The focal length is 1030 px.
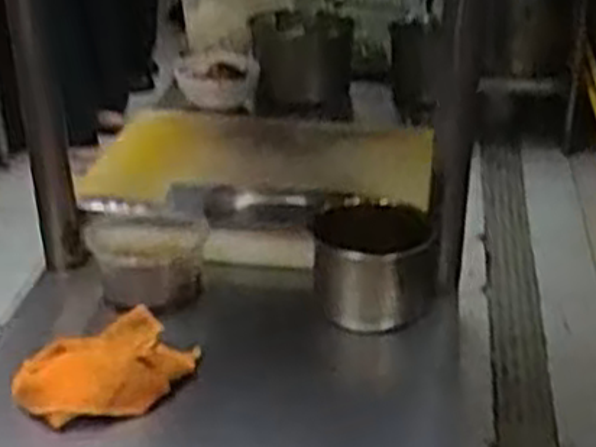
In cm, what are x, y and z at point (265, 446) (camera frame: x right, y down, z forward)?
(-2.7, 18.5, 85.5)

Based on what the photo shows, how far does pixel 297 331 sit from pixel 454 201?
0.730 feet

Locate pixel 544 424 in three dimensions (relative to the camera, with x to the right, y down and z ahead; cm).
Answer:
(53.3, 43.5, 219.1)

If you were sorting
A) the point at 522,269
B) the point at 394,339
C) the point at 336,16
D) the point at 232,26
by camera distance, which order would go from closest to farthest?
the point at 394,339 < the point at 336,16 < the point at 232,26 < the point at 522,269

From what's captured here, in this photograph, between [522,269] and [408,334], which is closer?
[408,334]

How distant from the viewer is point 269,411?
90.8 centimetres

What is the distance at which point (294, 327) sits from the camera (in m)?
1.03

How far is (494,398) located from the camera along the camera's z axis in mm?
2222

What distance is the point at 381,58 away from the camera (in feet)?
5.55

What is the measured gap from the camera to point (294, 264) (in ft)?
3.53

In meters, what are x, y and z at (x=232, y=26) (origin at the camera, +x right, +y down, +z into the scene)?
(-0.111, -0.337, 1.809)

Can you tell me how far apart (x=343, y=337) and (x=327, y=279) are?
0.190ft

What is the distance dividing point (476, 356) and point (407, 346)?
1.42 meters

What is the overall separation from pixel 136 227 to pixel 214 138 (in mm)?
252

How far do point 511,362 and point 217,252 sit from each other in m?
1.45

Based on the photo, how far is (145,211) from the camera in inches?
43.30

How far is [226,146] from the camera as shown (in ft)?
4.25

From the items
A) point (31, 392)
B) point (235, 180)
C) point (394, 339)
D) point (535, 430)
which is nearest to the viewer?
point (31, 392)

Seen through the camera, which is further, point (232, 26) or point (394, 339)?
point (232, 26)

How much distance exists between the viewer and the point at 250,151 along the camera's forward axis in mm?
1309

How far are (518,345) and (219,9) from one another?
112.9 centimetres

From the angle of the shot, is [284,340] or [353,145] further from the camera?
[353,145]

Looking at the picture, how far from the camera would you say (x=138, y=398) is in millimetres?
862
